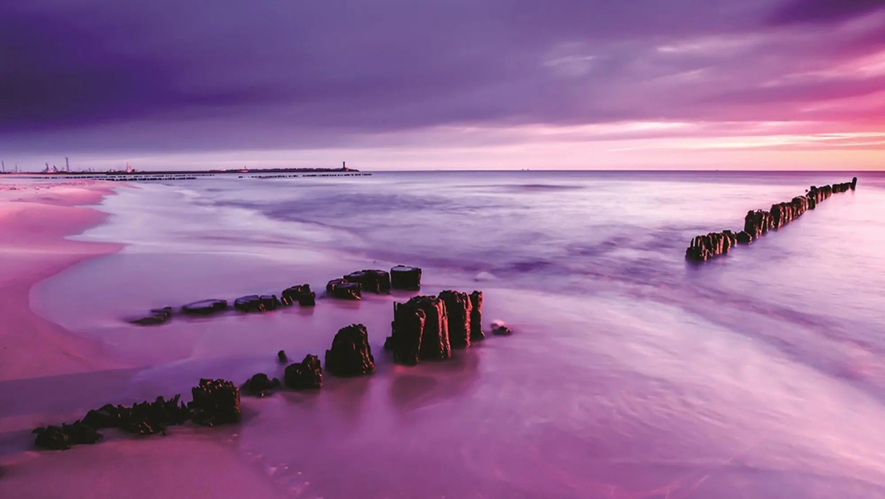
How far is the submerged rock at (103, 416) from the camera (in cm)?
423.0
